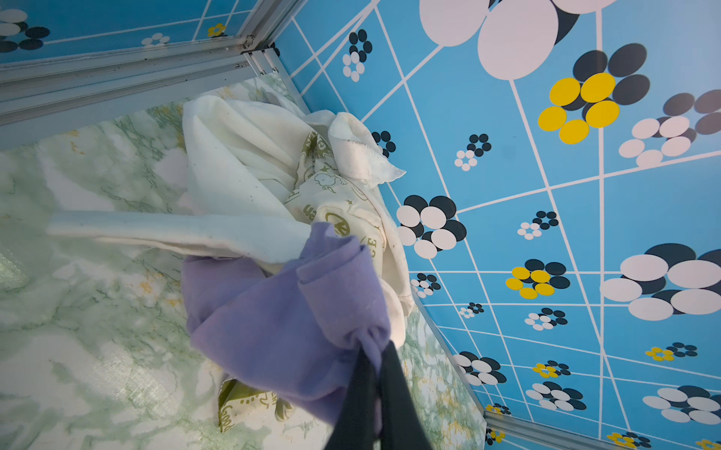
point (x=589, y=194) distance from lens (centimetres) ... 39
depth reading for point (x=320, y=57) (centimetres) ... 45
point (x=534, y=249) distance from viewpoint (centimetres) ... 48
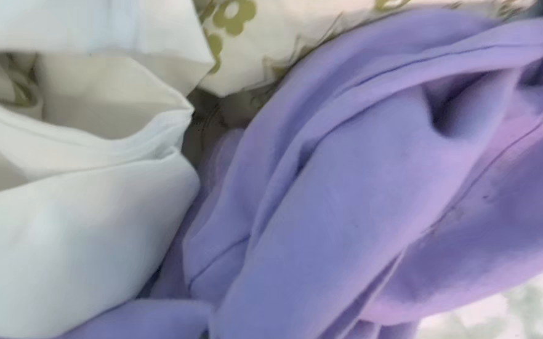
point (x=523, y=295) distance from lens (centimetres) ... 28
depth reading for point (x=488, y=8) (centimetres) ... 17
point (x=100, y=19) distance from viewpoint (centimetres) ... 9
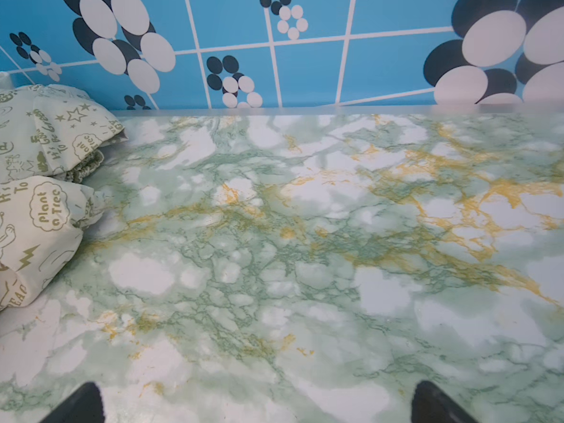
point (x=464, y=246) distance from lens (centimetres) ... 29
depth reading for point (x=321, y=99) (centimetres) ... 46
point (x=417, y=341) distance from viewpoint (centimetres) ... 25
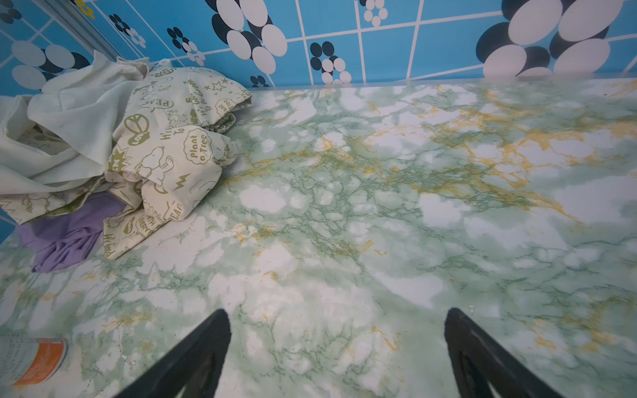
point (x=291, y=308) distance from lens (centimetres) ... 24
depth reading for point (x=504, y=78) (centimetres) ... 36
point (x=398, y=134) distance from viewpoint (centimetres) ... 33
